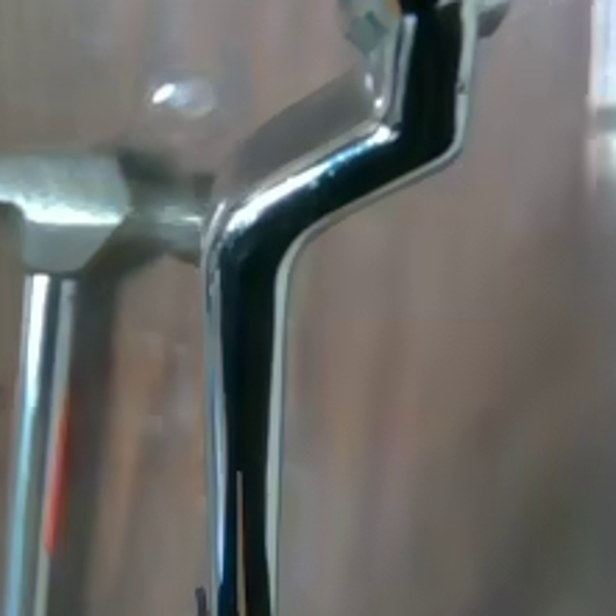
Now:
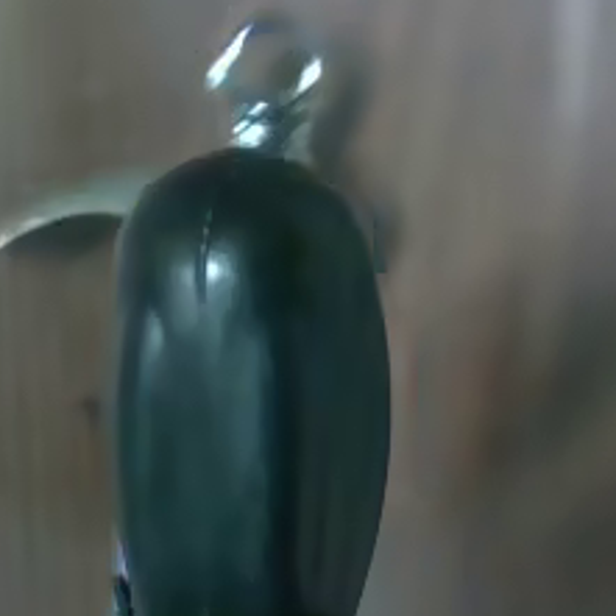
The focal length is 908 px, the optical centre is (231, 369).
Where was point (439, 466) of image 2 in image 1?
[331, 441]
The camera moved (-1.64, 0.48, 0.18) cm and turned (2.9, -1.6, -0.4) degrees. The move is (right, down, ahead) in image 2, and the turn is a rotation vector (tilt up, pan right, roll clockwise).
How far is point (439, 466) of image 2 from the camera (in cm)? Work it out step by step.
Match in image 1: (331, 441)
Lens distortion: small
Corrected for the turn = (331, 441) rotated by (-2.9, 1.6, 0.4) degrees = (357, 489)
Parallax in x = 357 − 439 = -82 px
Pixels from centre = 357 − 231 = 126 px
Depth = (focal length × move right − pixels from centre × move ahead) ÷ parallax = (908 × (-1.64) − 126 × 0.18) ÷ (-82) = (-1489.12 − 22.68) ÷ (-82) = -1511.8 ÷ (-82) = 18.4 cm
